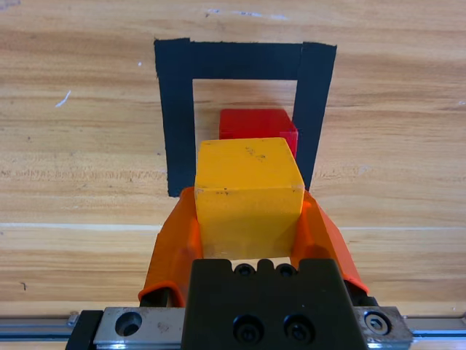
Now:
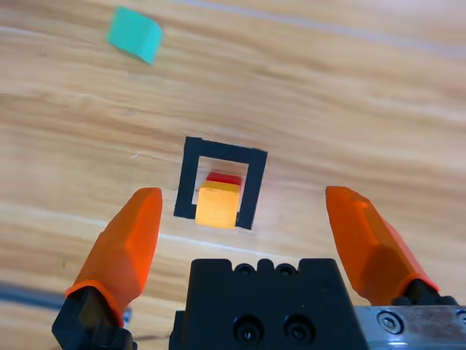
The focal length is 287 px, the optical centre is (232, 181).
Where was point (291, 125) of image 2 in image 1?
out of view
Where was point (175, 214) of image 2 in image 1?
[170, 194]
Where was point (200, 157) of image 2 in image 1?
[195, 83]
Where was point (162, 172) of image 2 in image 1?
[126, 125]
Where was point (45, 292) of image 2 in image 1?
[13, 318]
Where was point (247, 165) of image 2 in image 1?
[293, 82]
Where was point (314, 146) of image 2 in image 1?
[442, 16]
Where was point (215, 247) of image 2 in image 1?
hidden
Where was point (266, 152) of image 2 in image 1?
[333, 48]
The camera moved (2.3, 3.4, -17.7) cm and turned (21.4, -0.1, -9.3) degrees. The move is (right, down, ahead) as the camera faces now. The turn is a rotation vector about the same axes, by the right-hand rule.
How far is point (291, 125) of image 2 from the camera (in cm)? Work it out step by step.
Match in image 1: out of view, so can't triangulate
Depth by eye ≈ 34.7 cm
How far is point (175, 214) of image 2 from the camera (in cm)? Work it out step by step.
Match in image 1: (170, 194)
Lens distortion: small
Without the rotation = (170, 194) rotated by (-21.4, 0.1, 9.3) degrees = (155, 297)
Parallax in y = 297 − 214 = 83 px
Pixels from centre = 297 − 181 = 116 px
Depth = (focal length × move down − pixels from centre × move ahead) / parallax = (287 × 3.4 − 116 × (-17.7)) / 83 = (975.8 − (-2053.2)) / 83 = 3029 / 83 = 36.5 cm
